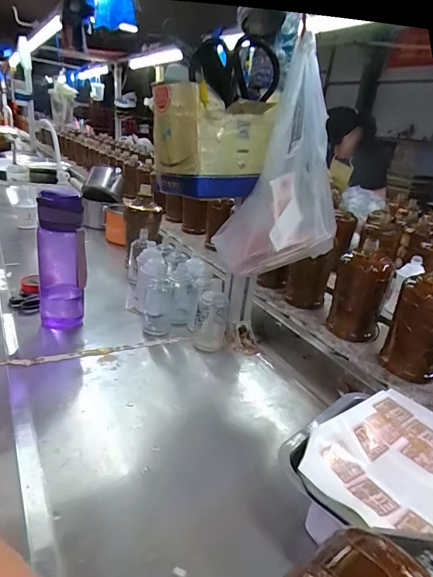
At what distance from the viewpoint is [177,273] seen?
0.733 metres

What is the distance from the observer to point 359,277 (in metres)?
0.653

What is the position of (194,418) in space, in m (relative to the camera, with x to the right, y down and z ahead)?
(-0.030, 0.175, 0.512)

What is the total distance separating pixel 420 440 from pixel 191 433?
0.270 metres

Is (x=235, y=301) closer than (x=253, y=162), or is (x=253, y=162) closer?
(x=253, y=162)

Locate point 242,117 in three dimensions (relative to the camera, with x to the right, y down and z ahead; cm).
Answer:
(3.3, -22.0, 49.1)

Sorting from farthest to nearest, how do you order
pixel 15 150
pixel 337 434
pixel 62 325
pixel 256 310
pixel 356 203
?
pixel 15 150, pixel 356 203, pixel 256 310, pixel 62 325, pixel 337 434

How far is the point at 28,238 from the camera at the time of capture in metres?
1.168

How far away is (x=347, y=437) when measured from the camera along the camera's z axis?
0.400m

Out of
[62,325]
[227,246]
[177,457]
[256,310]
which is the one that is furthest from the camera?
[256,310]

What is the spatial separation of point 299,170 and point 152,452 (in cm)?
40.8

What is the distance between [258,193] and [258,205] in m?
0.017

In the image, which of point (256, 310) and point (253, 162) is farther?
point (256, 310)

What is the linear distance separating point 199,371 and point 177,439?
0.458 ft

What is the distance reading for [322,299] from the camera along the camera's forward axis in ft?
2.732

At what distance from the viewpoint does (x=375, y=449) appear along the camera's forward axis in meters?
0.405

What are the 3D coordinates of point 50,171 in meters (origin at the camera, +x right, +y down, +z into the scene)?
(-0.896, -0.633, 2.054)

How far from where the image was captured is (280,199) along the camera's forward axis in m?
0.515

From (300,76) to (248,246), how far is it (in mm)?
233

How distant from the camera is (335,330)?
2.365 ft

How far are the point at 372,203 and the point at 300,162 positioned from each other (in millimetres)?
1017

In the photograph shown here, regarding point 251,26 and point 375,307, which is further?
point 375,307

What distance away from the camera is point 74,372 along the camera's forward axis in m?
0.561
